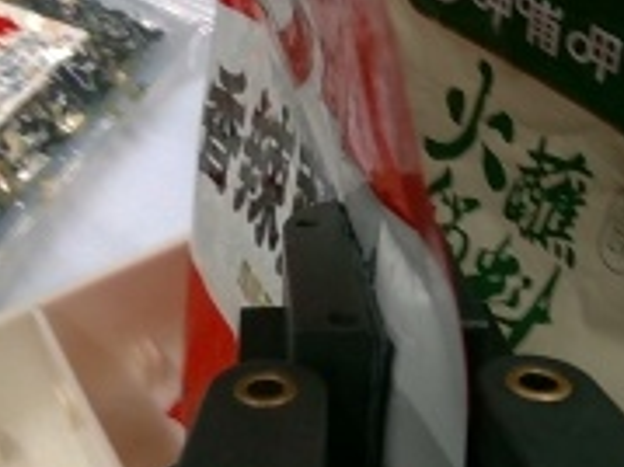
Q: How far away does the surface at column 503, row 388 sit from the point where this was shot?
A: 72 mm
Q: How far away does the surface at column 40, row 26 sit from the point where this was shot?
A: 318 mm
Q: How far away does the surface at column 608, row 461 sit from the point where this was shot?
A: 62 mm
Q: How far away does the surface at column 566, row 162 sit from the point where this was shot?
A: 141 mm
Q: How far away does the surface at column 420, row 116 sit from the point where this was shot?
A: 169 mm
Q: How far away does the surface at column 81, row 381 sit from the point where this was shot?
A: 213 mm
